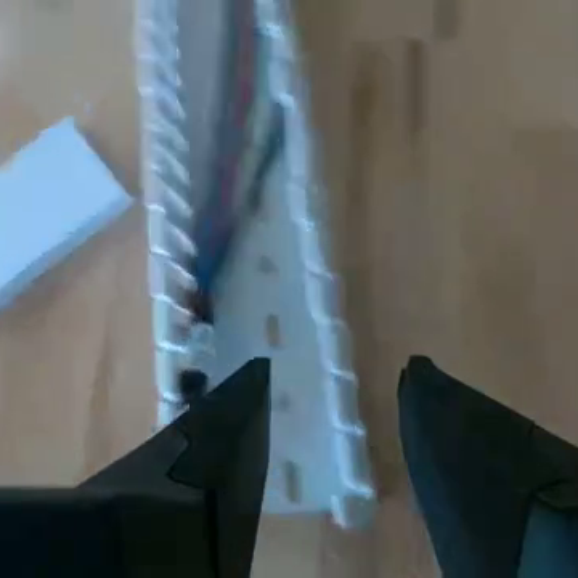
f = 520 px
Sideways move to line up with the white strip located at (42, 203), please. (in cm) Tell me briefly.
11.2 centimeters left, roughly.
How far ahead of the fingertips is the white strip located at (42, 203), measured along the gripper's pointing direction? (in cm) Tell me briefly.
About 12.0 centimeters.
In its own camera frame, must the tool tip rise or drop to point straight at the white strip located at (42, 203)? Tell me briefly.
Up, as the camera sees it.
